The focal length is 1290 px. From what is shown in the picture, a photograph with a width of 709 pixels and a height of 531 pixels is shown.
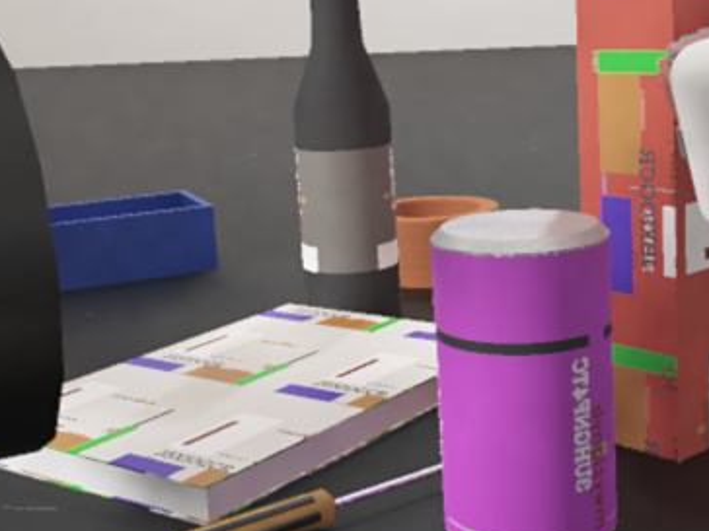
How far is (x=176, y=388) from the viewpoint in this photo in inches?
25.85

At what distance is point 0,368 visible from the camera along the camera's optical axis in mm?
234

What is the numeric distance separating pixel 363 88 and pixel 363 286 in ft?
0.40

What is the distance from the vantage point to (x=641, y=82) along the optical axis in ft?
1.76

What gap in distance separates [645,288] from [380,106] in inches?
10.61

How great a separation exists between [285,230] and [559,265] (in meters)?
0.72

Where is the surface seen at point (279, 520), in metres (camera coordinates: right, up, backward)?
(-0.029, -0.098, -0.498)

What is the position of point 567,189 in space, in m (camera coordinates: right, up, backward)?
(0.211, 0.075, -1.271)

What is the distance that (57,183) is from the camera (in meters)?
1.54

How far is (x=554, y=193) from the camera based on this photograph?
1.25 meters

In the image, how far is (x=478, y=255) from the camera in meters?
0.45

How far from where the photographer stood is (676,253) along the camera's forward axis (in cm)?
53.9

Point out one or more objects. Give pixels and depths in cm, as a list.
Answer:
- can (524, 384): 45.5 cm
- bottle (345, 154): 77.0 cm
- book (238, 411): 61.4 cm
- screwdriver (263, 528): 49.4 cm

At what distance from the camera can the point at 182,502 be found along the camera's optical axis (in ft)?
1.76
